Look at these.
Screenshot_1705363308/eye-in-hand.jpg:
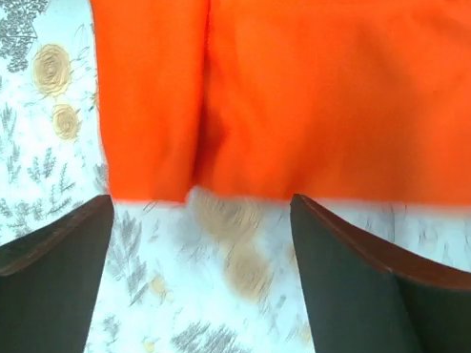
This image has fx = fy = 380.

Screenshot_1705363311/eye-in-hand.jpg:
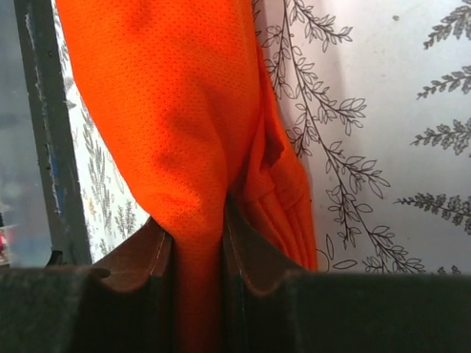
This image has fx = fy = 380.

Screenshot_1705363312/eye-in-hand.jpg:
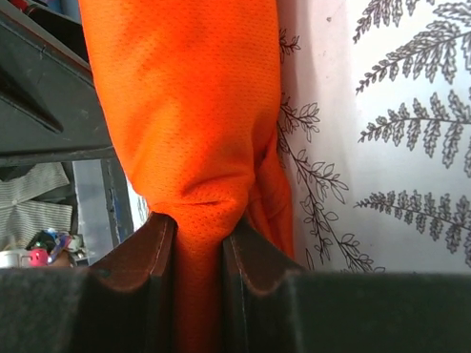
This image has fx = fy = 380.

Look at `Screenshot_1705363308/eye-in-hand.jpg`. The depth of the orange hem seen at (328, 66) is 196 millimetres.
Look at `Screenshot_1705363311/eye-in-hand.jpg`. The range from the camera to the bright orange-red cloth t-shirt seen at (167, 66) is 103 millimetres.
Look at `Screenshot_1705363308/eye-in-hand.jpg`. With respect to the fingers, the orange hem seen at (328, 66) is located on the right.
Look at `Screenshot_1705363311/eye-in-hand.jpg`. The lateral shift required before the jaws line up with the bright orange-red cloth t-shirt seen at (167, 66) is 9 millimetres left.
